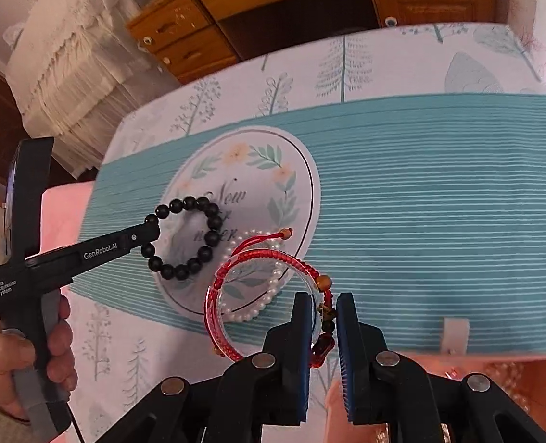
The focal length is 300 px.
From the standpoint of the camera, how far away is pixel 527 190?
0.158 meters

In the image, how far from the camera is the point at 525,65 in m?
0.189

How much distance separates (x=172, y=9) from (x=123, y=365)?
99.4 cm

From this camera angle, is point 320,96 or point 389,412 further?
point 320,96

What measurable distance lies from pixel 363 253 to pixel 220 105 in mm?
274

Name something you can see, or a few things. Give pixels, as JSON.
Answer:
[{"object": "open pink jewelry box", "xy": [501, 382]}, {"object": "red cord bracelet", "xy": [260, 281]}]

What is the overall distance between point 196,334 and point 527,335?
0.868ft

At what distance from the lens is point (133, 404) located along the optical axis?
25.6 centimetres

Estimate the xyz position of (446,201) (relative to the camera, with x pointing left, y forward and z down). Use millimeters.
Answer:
(-126, 189, -16)

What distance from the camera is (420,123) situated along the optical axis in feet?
0.730

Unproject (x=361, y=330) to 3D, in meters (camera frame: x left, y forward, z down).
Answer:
(-0.028, 0.088, 0.036)

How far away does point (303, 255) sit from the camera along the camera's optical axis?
0.745 feet

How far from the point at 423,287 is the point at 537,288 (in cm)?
8.5

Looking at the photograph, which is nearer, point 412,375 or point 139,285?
point 412,375

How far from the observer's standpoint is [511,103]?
18.6 centimetres

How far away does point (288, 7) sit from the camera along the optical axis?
699 mm

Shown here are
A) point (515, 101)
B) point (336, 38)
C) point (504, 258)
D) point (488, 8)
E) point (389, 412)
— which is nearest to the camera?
point (389, 412)

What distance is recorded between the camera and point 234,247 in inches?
10.15
